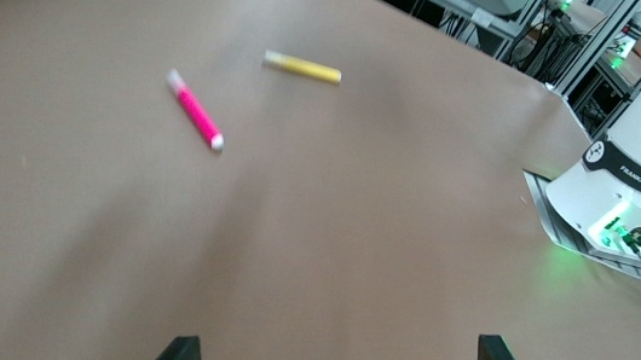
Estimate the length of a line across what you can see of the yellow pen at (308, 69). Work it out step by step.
Physical size ~ 12.8 cm
Opposite edges: (265, 57), (340, 78)
Size in the image = sqrt((340 - 265)**2 + (78 - 57)**2) = 78 px
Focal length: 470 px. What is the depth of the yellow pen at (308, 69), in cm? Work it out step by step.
Distance from the camera = focal length * physical size / size in the image = 470 * 12.8 / 78 = 77.1 cm
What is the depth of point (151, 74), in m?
0.59
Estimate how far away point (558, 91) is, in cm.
127.8
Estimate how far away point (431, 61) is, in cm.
111.7
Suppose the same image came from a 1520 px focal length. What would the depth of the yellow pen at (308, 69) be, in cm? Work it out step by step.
Distance from the camera = focal length * physical size / size in the image = 1520 * 12.8 / 78 = 249.4 cm
